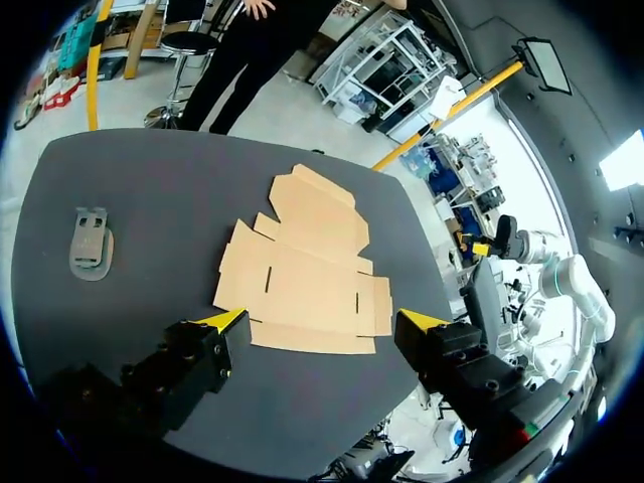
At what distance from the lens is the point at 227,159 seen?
36.5cm

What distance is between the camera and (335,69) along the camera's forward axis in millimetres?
2365

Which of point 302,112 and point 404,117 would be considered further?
point 404,117

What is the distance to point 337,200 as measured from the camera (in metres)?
0.514

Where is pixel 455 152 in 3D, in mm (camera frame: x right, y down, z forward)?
(2735, -1738, 3558)

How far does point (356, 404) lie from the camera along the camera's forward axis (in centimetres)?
30.5

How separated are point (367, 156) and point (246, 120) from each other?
163.2 centimetres

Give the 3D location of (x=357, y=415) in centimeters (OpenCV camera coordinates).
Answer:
(6.5, 34.2, 29.4)

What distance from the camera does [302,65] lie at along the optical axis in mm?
2772

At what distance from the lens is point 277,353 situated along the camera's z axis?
0.276m

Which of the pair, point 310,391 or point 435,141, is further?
point 435,141

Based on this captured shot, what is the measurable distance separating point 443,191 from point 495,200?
1174 millimetres

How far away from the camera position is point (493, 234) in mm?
3312

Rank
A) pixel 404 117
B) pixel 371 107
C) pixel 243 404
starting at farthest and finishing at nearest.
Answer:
pixel 404 117
pixel 371 107
pixel 243 404

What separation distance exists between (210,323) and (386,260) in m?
0.511

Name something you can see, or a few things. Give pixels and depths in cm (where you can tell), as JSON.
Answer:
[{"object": "phone stand", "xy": [92, 243]}, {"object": "flat box", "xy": [303, 272], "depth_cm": 36.7}, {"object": "bench", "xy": [121, 171]}]

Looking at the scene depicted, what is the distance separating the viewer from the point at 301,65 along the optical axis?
2.767 m

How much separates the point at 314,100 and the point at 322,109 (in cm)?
19.3
